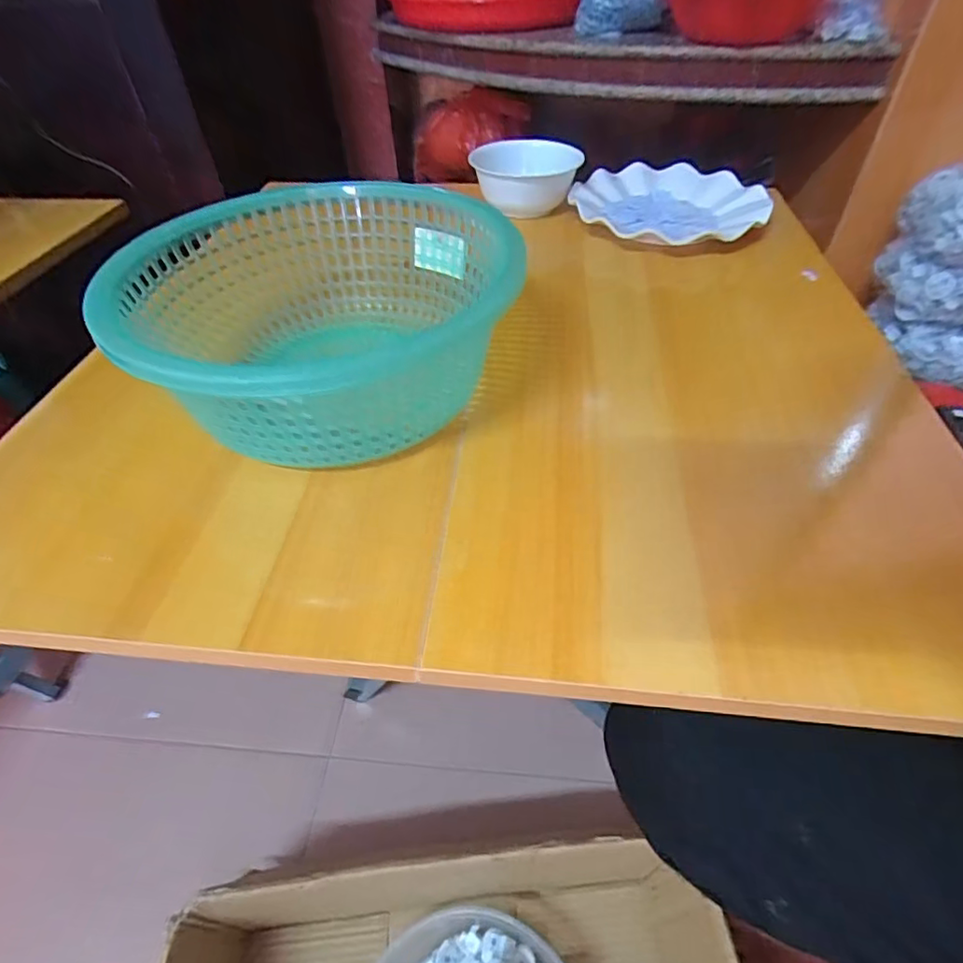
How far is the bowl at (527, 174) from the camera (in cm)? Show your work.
Endpoints: (468, 161), (585, 161)
Physical span: about 12.2 cm
Span in pixels = 585 - 468 = 117 px
Focal length: about 560 px
Distance from the camera = focal length * physical span / span in pixels = 560 * 12.2 / 117 = 58.4 cm
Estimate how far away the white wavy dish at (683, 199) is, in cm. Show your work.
Endpoints: (568, 203), (773, 203)
Physical span: about 20.5 cm
Span in pixels = 773 - 568 = 205 px
Distance from the camera = focal length * physical span / span in pixels = 560 * 20.5 / 205 = 56.0 cm
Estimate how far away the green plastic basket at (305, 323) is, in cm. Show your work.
Endpoints: (84, 295), (519, 295)
Physical span: about 28.1 cm
Span in pixels = 519 - 84 = 435 px
Distance from the camera = focal length * physical span / span in pixels = 560 * 28.1 / 435 = 36.2 cm
